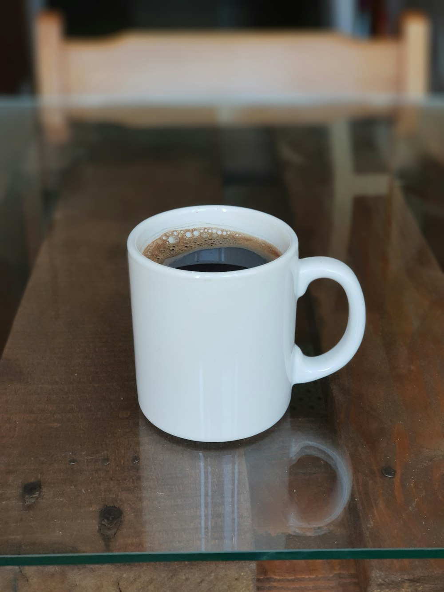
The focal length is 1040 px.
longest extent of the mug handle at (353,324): 2 inches
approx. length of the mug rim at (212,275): 3 inches
